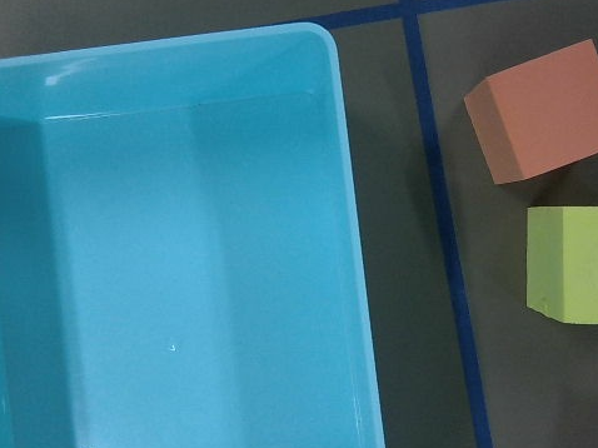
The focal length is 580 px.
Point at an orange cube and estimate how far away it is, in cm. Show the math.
Position in the image: (546, 113)
Opposite edges: (525, 63), (563, 164)
Apparent span = sqrt((563 - 525)^2 + (164 - 63)^2) = 108 px
Real span ≈ 6.0 cm
Depth = focal length * real span / apparent span = 580 * 6.0 / 108 = 32.2 cm
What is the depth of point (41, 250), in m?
0.374
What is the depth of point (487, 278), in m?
0.376
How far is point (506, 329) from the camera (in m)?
0.375
